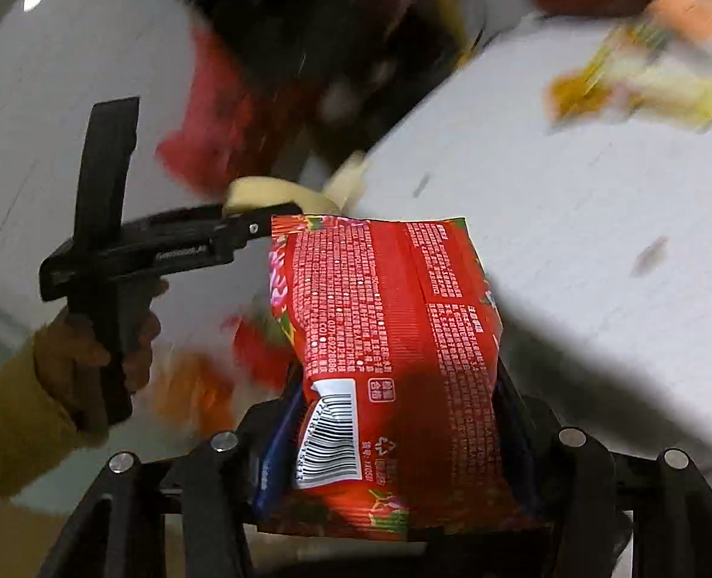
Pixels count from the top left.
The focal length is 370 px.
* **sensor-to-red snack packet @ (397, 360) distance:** 10.0 centimeters.
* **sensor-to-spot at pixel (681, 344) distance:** 12.7 centimeters.
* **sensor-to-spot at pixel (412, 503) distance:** 7.7 centimeters.
